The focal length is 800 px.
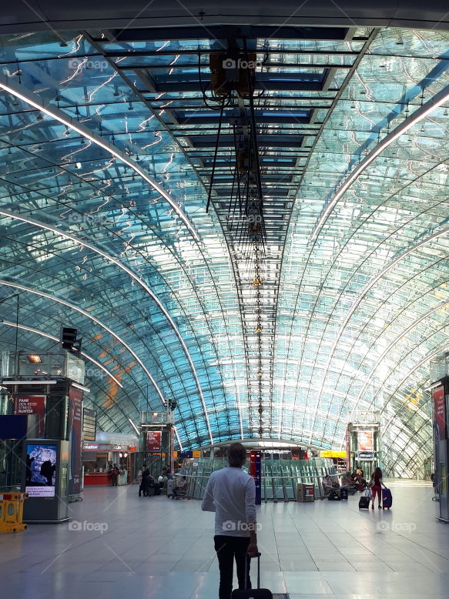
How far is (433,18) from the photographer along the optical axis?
6.21m

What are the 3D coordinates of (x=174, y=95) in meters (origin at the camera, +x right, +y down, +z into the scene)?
(-1.52, -6.20, 24.56)

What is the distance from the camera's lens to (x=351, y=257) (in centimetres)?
5360

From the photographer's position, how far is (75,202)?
3830 centimetres

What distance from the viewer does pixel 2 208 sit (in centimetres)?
3742

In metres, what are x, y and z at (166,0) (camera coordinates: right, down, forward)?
(-0.43, -2.21, 6.00)

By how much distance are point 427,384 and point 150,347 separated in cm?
2577

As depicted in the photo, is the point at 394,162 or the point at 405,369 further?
the point at 405,369

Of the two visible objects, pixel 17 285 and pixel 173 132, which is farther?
pixel 17 285

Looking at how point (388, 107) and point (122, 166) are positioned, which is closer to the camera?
point (388, 107)

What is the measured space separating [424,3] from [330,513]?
2585 centimetres

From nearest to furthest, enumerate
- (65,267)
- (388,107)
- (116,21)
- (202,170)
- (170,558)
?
(116,21) < (170,558) < (388,107) < (202,170) < (65,267)

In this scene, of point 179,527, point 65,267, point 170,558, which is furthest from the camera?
point 65,267

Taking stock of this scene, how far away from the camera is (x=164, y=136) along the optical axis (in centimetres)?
3051

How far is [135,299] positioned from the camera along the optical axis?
200ft

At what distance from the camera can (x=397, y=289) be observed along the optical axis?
195ft

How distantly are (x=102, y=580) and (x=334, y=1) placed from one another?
9.19 m

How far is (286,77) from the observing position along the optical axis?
2284 centimetres

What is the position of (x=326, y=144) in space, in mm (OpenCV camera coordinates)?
(3979, -6064, 31577)

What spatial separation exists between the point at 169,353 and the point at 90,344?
1225cm

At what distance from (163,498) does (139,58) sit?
1037 inches

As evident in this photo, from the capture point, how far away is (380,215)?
144ft

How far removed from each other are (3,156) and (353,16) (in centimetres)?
2683
